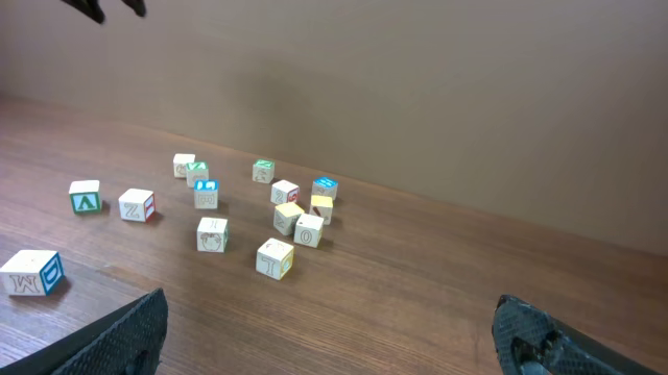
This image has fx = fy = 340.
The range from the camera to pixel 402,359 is 30 centimeters.
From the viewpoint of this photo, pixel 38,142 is 59 centimeters away.
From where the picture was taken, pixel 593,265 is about 49 centimeters away.
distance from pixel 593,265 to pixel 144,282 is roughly 59 centimeters
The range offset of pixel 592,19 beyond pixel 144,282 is 12 centimeters.
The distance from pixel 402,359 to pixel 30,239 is 41 centimeters.
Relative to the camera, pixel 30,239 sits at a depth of 37 centimeters.
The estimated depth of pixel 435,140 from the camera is 58 centimeters.
